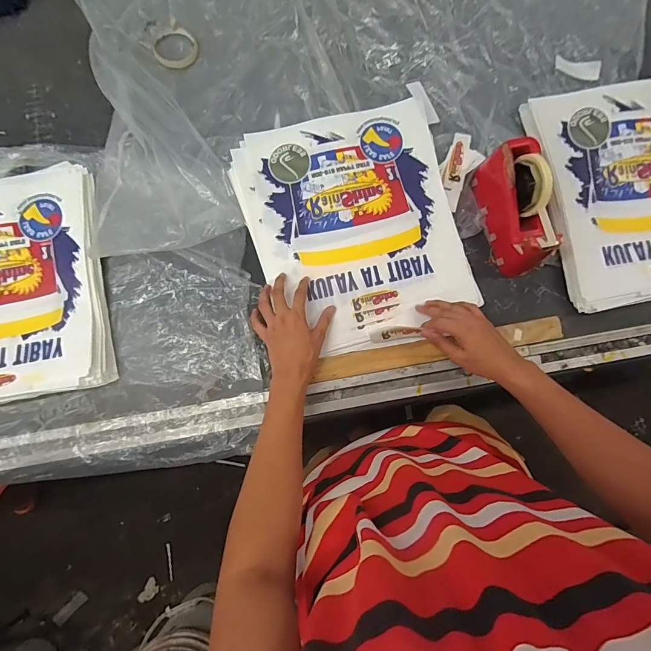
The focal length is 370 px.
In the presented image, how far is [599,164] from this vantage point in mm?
665

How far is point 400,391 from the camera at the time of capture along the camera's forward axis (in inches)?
24.08

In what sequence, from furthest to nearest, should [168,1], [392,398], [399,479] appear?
[168,1] → [392,398] → [399,479]

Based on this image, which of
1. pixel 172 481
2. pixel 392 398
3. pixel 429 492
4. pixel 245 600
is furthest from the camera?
pixel 172 481

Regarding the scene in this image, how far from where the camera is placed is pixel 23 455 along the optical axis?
0.589 metres

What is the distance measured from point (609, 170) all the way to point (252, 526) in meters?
0.809

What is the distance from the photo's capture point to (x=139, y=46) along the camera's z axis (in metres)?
0.703

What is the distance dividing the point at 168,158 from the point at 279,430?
1.622 feet

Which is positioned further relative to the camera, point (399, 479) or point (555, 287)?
point (555, 287)

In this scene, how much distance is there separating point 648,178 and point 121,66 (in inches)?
37.85

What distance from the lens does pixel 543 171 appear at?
1.846 feet

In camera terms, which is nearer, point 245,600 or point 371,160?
point 245,600

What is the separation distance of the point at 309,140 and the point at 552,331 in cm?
53.2

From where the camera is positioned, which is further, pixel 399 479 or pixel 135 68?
pixel 135 68

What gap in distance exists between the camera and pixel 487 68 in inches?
27.40

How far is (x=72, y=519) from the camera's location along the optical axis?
1.342 m

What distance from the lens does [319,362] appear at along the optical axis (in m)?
0.615

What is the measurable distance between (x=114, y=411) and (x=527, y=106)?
0.912 m

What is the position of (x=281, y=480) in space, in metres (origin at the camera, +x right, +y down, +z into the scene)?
(-0.052, 0.181, 0.435)

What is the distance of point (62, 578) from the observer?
1.325 m

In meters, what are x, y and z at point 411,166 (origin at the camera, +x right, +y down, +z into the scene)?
(0.154, -0.283, 0.663)

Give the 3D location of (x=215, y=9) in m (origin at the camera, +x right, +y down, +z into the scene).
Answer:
(-0.219, -0.626, 0.737)

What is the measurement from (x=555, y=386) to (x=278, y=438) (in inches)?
14.55
